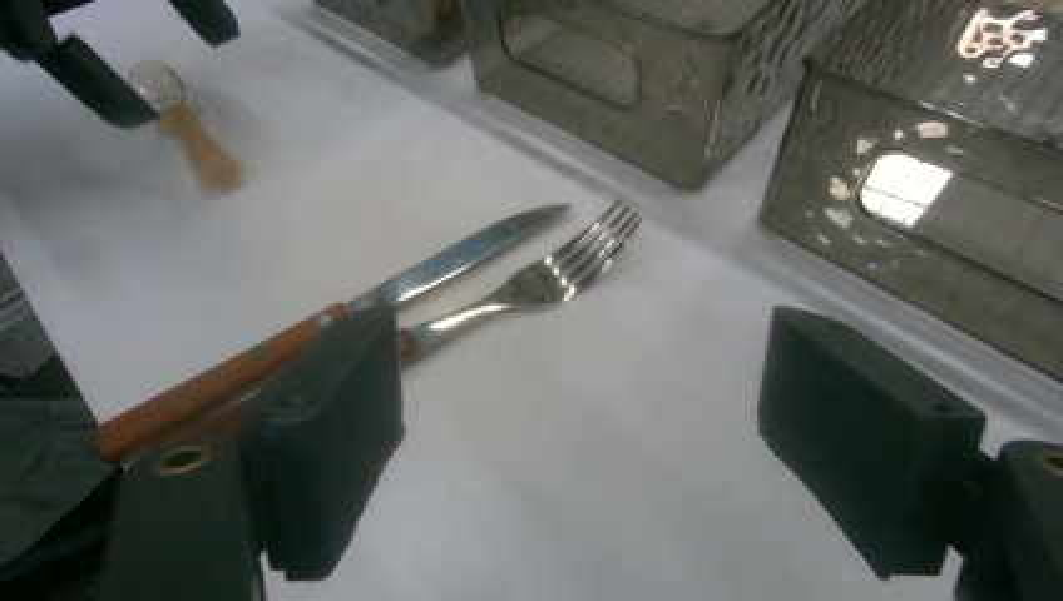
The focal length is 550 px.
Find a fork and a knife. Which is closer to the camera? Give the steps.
Fork: at (552, 281), depth ~ 23.0 cm
Knife: at (126, 431), depth ~ 19.6 cm
Comparison: 19.6 < 23.0
Answer: knife
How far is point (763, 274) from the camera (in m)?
0.225
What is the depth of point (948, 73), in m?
0.289
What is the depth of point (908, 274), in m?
0.201
